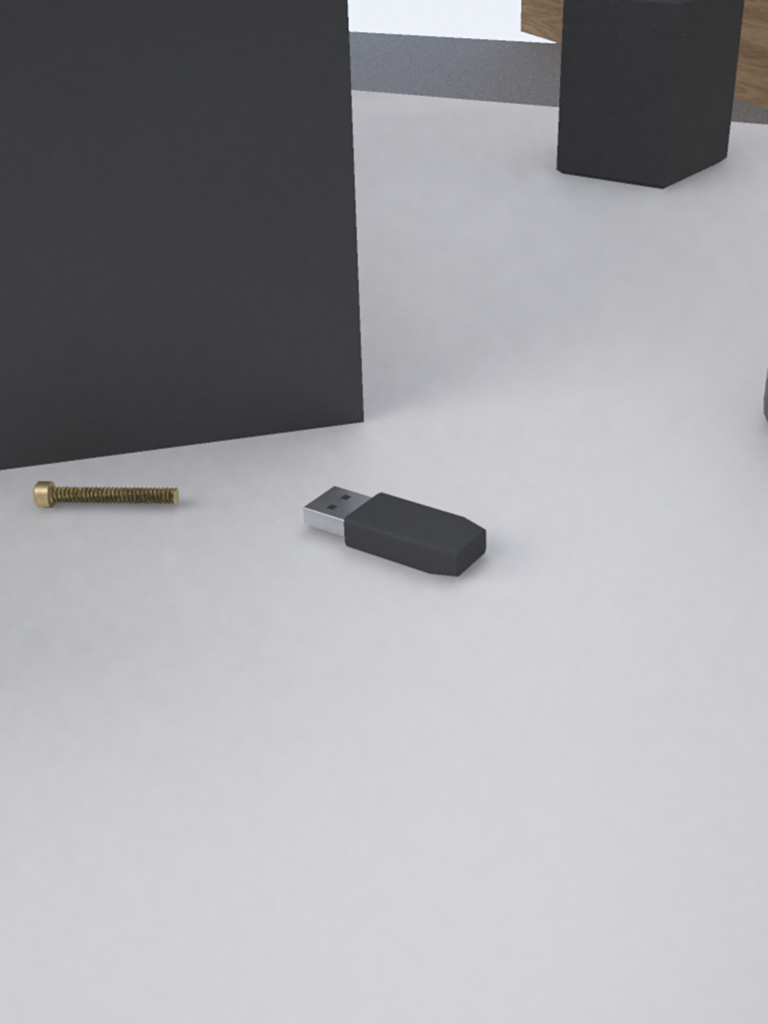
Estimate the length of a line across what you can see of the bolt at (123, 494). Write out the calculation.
Actual size ≈ 3.4 cm
Endpoints: (33, 494), (178, 494)
Apparent size = 178 - 33 = 145 px
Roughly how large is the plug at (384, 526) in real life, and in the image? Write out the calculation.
Actual size ≈ 4.1 cm
Endpoints: (309, 504), (481, 555)
Apparent size = sqrt((481 - 309)^2 + (555 - 504)^2) = 179 px
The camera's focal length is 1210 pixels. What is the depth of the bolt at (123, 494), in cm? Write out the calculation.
Distance = focal length * actual size / apparent size = 1210 * 3.4 / 145 = 28.4 cm
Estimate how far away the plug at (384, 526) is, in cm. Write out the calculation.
Distance = focal length * actual size / apparent size = 1210 * 4.1 / 179 = 27.7 cm
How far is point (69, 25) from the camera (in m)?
0.257
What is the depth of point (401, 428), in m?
0.315
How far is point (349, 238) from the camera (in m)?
0.294
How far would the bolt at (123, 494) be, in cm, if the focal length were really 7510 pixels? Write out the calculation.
Distance = focal length * actual size / apparent size = 7510 * 3.4 / 145 = 176.1 cm
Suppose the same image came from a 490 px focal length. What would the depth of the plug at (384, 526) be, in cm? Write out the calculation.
Distance = focal length * actual size / apparent size = 490 * 4.1 / 179 = 11.2 cm
